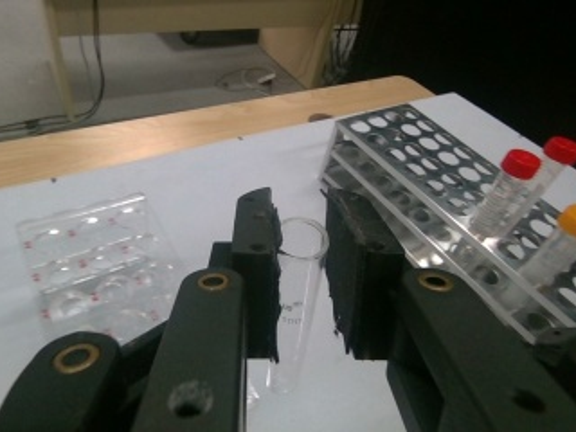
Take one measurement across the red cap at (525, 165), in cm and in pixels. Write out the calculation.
Real size: about 1.9 cm
Edges: (507, 157), (536, 171)
Size in pixels = sqrt((536 - 507)^2 + (171 - 157)^2) = 32 px
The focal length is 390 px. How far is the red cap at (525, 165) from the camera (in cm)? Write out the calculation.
Distance from the camera = focal length * real size / size in pixels = 390 * 1.9 / 32 = 23.2 cm
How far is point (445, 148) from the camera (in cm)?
36.0
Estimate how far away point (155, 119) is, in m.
0.488
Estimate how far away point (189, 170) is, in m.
0.399
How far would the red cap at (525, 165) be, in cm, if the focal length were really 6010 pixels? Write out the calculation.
Distance from the camera = focal length * real size / size in pixels = 6010 * 1.9 / 32 = 356.8 cm
